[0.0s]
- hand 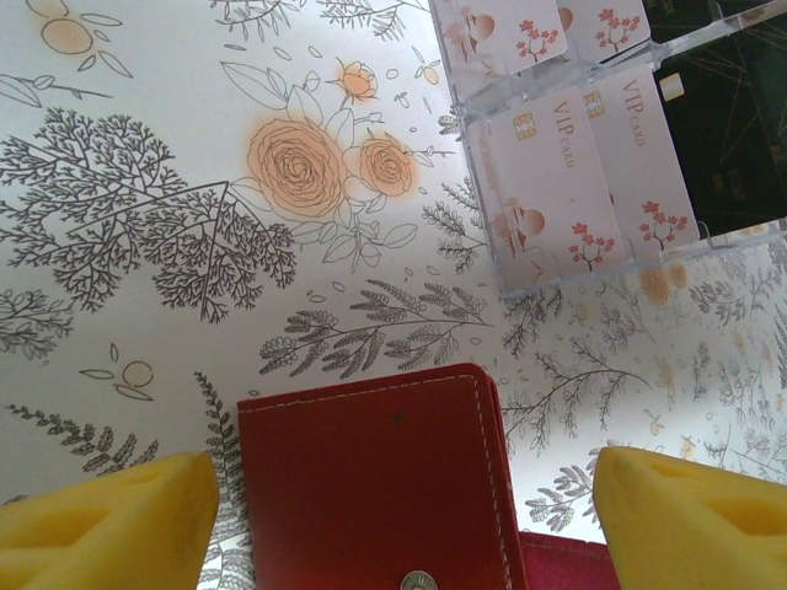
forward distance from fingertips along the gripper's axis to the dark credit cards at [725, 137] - 6.1 inches
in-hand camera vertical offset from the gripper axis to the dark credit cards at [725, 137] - 1.7 inches up
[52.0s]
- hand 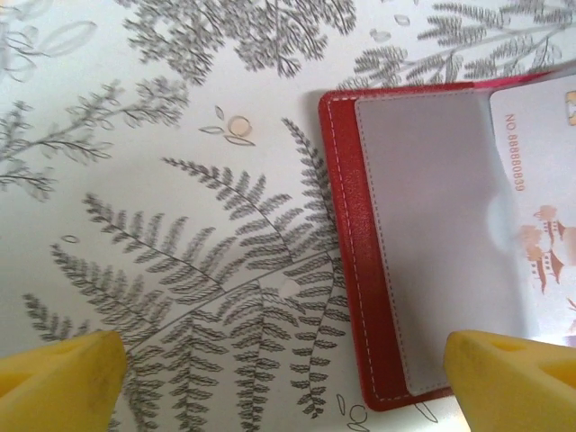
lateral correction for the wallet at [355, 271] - right
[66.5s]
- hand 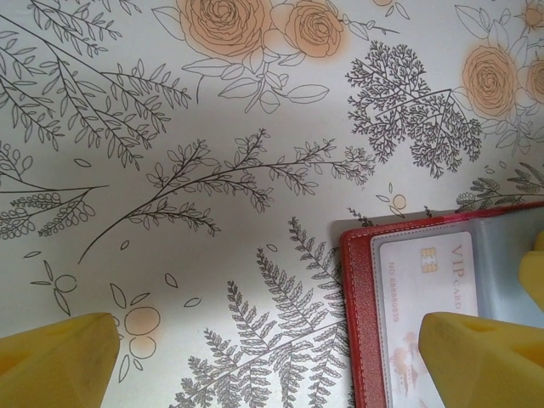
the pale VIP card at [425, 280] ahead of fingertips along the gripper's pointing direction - 2.2 inches
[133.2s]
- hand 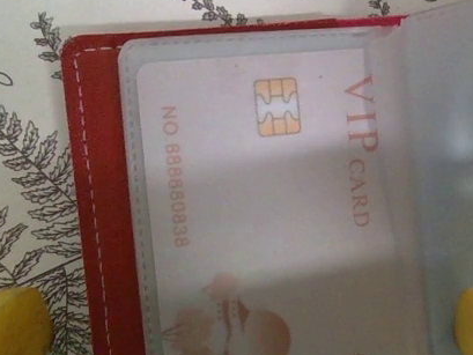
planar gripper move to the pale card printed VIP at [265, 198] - 0.0 inches left; 0.9 inches up
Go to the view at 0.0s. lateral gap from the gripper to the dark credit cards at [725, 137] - 5.7 inches right
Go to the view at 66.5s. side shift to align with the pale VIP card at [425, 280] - 2.7 inches right
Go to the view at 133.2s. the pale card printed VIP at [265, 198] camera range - 3.6 inches
